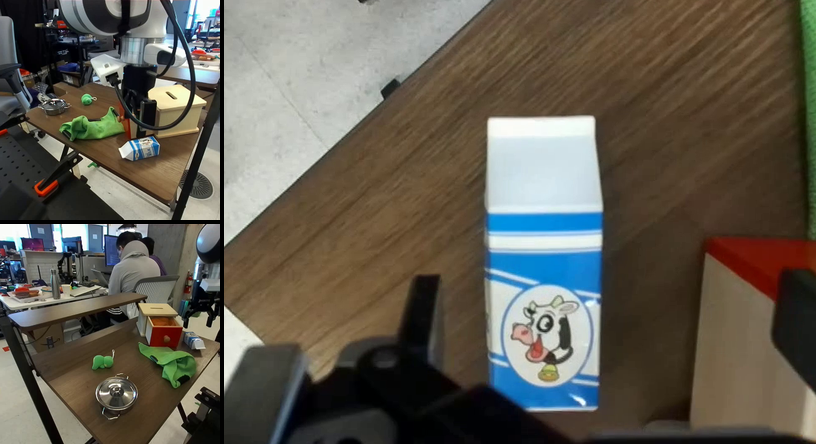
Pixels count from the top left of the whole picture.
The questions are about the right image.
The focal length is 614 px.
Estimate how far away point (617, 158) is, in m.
0.244
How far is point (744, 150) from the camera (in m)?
0.240
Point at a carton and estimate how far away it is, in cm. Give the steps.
Pixel: (543, 284)
Opposite edges: (485, 264), (602, 264)
Apparent span = 602 - 485 = 117 px
Real span ~ 3.9 cm
Distance = focal length * real span / apparent span = 614 * 3.9 / 117 = 20.5 cm
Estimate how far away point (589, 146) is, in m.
0.218
